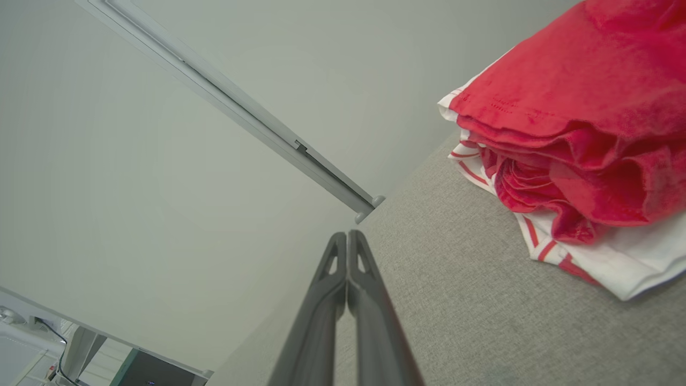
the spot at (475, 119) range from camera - 203 millimeters
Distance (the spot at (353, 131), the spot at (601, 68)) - 540 millimeters
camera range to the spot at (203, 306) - 912 millimeters
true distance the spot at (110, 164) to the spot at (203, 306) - 521 millimeters
